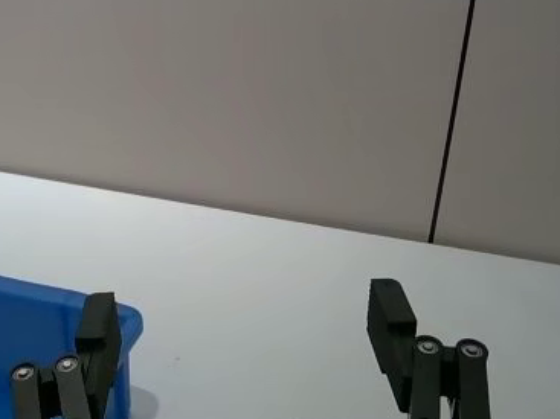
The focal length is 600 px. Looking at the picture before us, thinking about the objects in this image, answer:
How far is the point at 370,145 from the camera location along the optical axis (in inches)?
22.34

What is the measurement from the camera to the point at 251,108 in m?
0.578

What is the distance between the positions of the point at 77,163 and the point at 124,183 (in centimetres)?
6.0

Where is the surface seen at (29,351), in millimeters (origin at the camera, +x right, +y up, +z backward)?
(-163, -92, -388)

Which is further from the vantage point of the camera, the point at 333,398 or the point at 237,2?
the point at 237,2

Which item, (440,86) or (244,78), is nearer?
(440,86)

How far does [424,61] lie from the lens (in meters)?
0.520

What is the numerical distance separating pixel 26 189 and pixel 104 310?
535 mm

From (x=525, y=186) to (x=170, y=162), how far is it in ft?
1.122

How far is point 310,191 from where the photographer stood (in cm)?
60.5

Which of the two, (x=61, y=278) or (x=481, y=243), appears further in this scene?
(x=481, y=243)

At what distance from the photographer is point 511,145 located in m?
0.537

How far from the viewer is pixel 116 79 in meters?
0.596

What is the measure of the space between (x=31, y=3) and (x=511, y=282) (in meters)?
0.528

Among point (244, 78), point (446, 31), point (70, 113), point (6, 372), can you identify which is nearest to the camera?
point (6, 372)

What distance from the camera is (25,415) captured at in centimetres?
12.9

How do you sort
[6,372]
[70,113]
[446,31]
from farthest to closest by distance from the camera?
[70,113] → [446,31] → [6,372]

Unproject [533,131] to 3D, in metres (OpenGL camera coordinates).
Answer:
(0.215, 0.067, -0.527)

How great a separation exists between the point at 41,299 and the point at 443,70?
370 millimetres

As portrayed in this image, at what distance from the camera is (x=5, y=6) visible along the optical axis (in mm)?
584

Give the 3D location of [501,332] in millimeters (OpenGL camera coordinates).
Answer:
(168, -93, -485)

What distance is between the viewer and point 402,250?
1.902 ft

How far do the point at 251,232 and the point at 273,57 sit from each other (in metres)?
0.170
